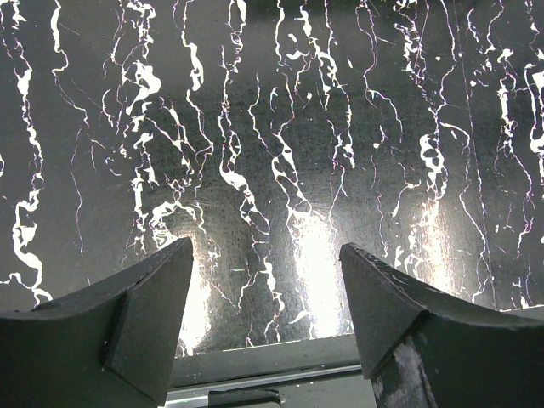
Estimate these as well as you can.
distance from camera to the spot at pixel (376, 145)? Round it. Its depth is about 36 cm.
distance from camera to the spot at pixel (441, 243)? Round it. Its depth is about 36 cm.
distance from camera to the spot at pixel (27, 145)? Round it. Its depth is about 34 cm.
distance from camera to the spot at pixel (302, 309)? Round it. Its depth is about 34 cm.
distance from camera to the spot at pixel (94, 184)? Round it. Its depth is about 34 cm.
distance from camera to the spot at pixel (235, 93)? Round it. Its depth is about 35 cm.
